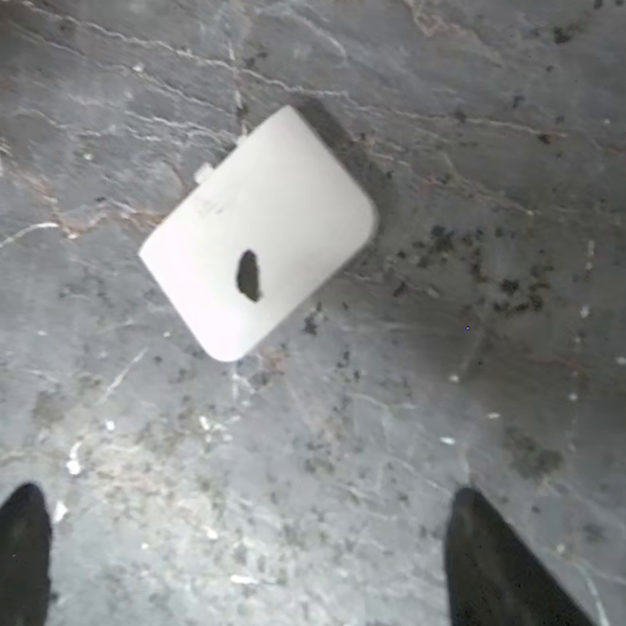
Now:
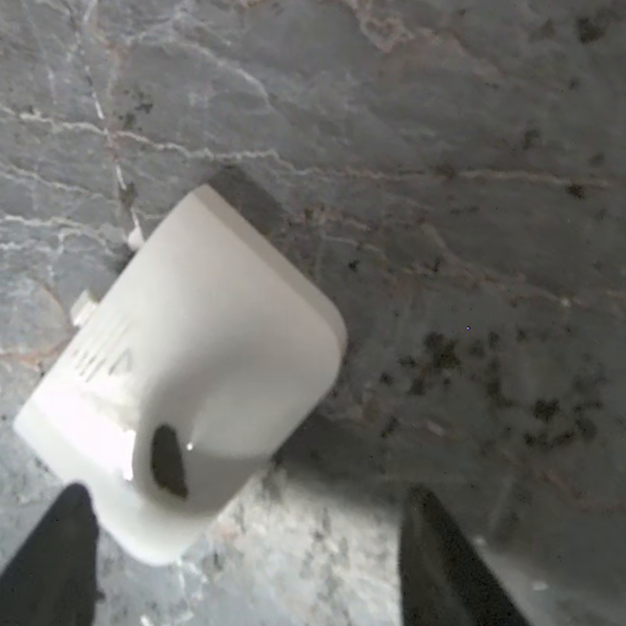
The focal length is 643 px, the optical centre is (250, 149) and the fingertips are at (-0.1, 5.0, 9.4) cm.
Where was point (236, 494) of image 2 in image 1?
[286, 323]
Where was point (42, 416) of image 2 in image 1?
[165, 240]
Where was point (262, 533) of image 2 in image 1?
[299, 359]
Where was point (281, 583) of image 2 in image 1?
[308, 398]
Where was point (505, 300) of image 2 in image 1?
[489, 207]
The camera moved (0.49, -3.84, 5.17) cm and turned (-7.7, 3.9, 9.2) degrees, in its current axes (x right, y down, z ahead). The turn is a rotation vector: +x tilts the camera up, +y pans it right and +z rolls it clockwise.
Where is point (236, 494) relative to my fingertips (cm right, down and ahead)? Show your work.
Match in image 1: (286, 323)
Lens distortion: small
With the camera's turn undone = (286, 323) rotated by (7.7, -3.9, -9.2) degrees = (262, 229)
Shift in y = 229 - 494 = -265 px
Pixels from centre = 229 - 149 = 80 px
Depth = (focal length × move down - pixels from centre × move ahead) / shift = (643 × (-3.84) - 80 × 5.17) / (-265) = (-2469.12 - 413.6) / (-265) = -2882.72 / (-265) = 10.9 cm
Right of the camera ≈ -0.2 cm
Down from the camera ≈ 5.5 cm
From the fingertips = (right, down, depth) - fingertips = (-0.2, 5.5, 10.9) - (-0.1, 5.0, 9.4) = (-0.1, 0.5, 1.5) cm
Between the fingers? maybe
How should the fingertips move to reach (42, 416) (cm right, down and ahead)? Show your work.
Match in image 1: (165, 240)
Lens distortion: small
With the camera's turn undone = (165, 240) rotated by (7.7, -3.9, -9.2) degrees = (130, 170)
Shift in y = 170 - 416 = -246 px
Pixels from centre = 170 - 149 = 21 px
Depth = (focal length × move down - pixels from centre × move ahead) / shift = (643 × (-3.84) - 21 × 5.17) / (-246) = (-2469.12 - 108.57) / (-246) = -2577.69 / (-246) = 10.5 cm
Right of the camera ≈ -3.4 cm
Down from the camera ≈ 4.1 cm
From the fingertips = (right, down, depth) - fingertips = (-3.4, 4.1, 10.5) - (-0.1, 5.0, 9.4) = (-3.3, -0.9, 1.1) cm
Between the fingers? maybe
